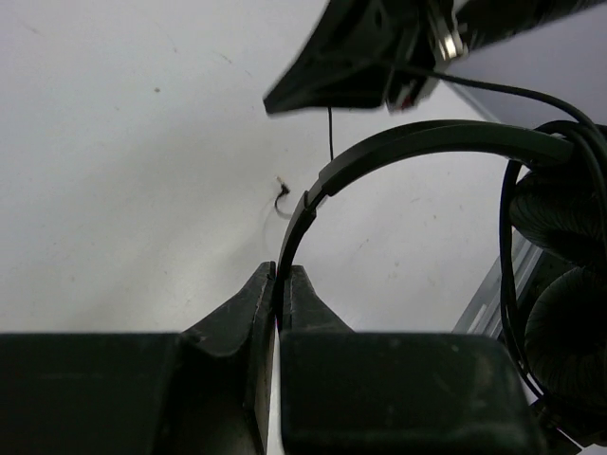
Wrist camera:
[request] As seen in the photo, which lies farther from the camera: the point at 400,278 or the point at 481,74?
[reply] the point at 481,74
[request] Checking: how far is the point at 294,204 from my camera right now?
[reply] 469 millimeters
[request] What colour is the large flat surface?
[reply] White or pale grey.
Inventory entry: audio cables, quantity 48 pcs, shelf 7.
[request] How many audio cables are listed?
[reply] 48 pcs
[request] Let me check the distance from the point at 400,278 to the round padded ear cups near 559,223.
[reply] 352 millimeters
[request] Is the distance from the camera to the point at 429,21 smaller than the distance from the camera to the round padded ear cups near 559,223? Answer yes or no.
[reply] no
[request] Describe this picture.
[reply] A dark gripper holds the band of black headphones above a white surface, with a short cable end lying on the surface and another dark, blurry mechanical part at the top.
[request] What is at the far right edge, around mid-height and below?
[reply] It is a pair of black headphones with round padded ear cups.
